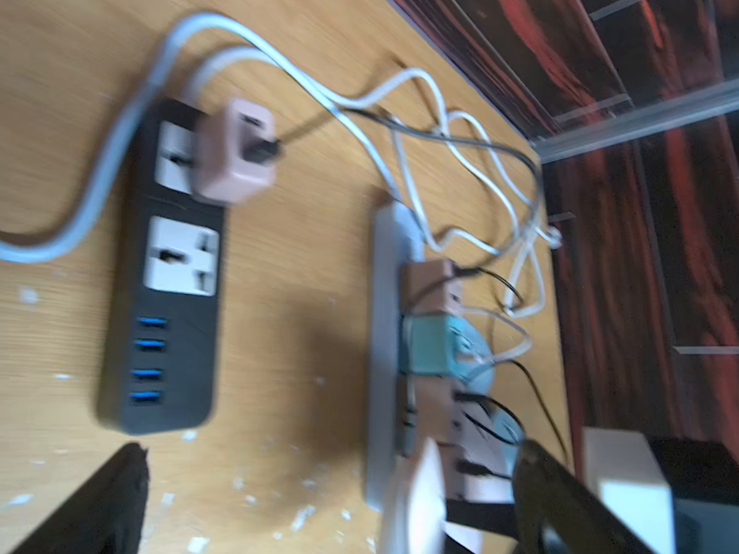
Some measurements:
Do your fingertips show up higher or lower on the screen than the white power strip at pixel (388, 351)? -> The fingertips are lower in the camera image.
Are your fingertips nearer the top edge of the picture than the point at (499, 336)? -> No.
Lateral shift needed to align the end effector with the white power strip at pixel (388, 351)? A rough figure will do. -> 5 centimetres to the right, more or less.
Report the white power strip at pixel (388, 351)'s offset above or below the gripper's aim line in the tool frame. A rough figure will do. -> Move the gripper 14 centimetres down.
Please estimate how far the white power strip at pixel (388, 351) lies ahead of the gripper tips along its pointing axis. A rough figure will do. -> Roughly 19 centimetres.
